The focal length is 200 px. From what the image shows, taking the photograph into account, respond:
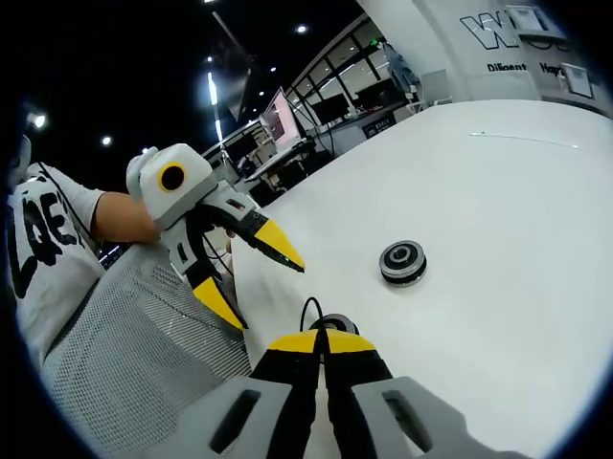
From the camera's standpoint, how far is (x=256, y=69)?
1.510 ft

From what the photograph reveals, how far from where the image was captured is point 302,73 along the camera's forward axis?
11.269ft

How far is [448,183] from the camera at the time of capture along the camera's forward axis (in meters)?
0.237

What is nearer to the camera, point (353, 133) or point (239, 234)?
point (239, 234)

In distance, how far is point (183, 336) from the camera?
0.177 meters

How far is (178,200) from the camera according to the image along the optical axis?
0.157 metres

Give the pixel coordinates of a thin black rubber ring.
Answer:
[306,312]

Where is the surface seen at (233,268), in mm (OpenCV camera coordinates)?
(-167, 69, 387)

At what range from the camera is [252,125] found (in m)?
4.749

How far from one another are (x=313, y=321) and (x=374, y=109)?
2.349 meters

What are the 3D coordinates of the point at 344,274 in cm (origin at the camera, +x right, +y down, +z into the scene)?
(3.1, 4.3, 21.3)

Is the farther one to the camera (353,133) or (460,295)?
(353,133)

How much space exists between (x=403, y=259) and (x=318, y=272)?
4.36 inches

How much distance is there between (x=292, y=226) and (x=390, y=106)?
6.818 ft

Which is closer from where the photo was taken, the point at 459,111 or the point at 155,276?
the point at 155,276

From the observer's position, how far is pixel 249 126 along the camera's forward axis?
4738 millimetres

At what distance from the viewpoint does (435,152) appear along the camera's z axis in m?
0.340

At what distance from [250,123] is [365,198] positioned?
217.18 inches
